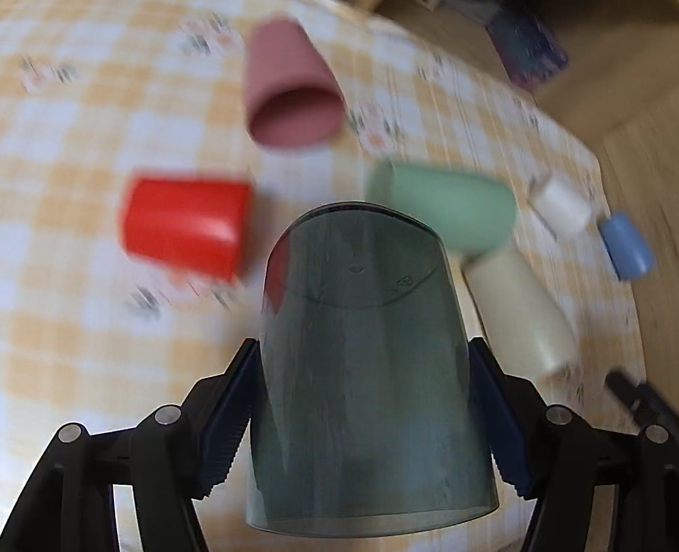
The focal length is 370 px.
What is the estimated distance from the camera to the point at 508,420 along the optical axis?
0.08 metres

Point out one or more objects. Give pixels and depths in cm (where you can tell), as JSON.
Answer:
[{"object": "desk", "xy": [39, 315]}, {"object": "smoky cup", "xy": [366, 375], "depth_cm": 8.8}]

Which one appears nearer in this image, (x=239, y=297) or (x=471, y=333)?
(x=239, y=297)

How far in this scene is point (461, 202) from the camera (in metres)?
0.25

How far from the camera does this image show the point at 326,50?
1.078 ft

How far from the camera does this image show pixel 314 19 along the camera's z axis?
33.1 cm

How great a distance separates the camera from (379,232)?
112mm

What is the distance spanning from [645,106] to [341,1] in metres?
0.58

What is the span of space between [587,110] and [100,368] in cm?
74.6

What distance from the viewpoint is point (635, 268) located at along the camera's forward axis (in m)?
0.43

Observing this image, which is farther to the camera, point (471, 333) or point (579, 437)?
point (471, 333)

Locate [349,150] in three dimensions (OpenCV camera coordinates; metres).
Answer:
(0.007, -0.107, 0.298)

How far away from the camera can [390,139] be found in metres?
0.33

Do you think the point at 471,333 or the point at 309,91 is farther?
the point at 471,333

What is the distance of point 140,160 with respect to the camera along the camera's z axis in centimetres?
21.7

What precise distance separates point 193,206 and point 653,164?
0.72 meters

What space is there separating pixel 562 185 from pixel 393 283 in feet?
1.23

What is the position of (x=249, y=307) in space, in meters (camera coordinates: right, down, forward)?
(-0.056, 0.020, 0.224)
